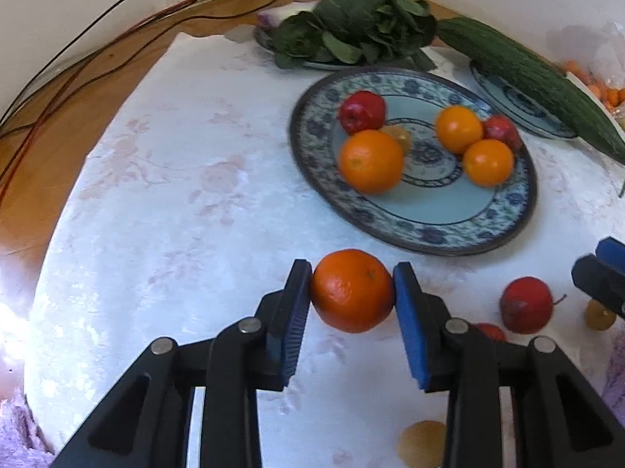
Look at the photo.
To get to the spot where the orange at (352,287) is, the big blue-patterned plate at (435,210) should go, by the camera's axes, 50 millimetres to the left, 24 millimetres down and 68 millimetres back.
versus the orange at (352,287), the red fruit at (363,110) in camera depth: farther
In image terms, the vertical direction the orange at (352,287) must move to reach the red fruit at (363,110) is up.
